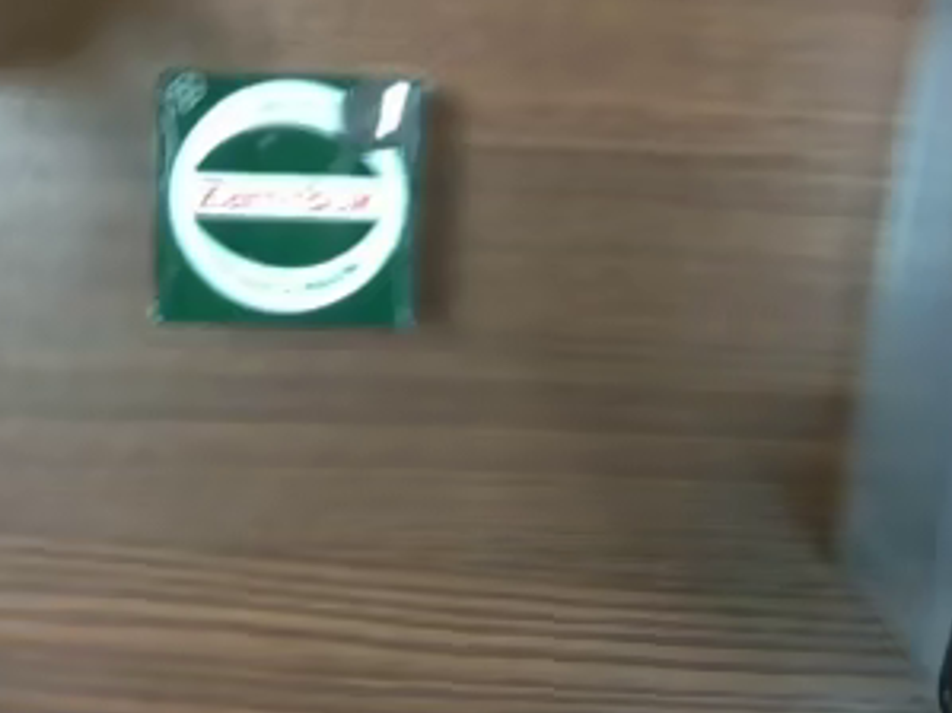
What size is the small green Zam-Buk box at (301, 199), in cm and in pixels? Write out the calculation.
Physical size ≈ 6.3 cm
Endpoints: (158, 195), (419, 203)
Size in the image = √((419 − 158)² + (203 − 195)²) = 261 px
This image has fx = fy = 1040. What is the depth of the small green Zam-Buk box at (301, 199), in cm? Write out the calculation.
Distance from the camera = focal length × physical size / size in the image = 1040 × 6.3 / 261 = 25.1 cm
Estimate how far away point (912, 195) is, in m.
0.29
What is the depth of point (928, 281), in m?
0.29
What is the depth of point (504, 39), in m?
0.28
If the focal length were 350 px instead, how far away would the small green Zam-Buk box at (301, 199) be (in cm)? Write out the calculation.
Distance from the camera = focal length × physical size / size in the image = 350 × 6.3 / 261 = 8.4 cm
